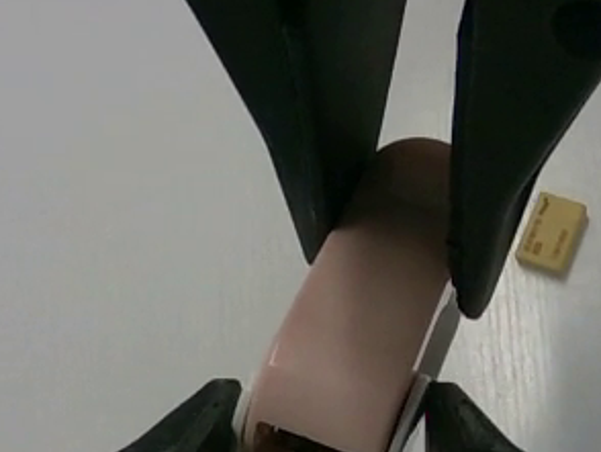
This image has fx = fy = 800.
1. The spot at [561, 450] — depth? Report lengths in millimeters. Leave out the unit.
322
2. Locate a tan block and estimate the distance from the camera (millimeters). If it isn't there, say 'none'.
[552, 232], 345 mm
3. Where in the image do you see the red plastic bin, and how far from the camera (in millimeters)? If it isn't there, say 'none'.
none
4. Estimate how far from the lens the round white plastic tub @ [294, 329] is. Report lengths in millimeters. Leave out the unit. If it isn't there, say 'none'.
none
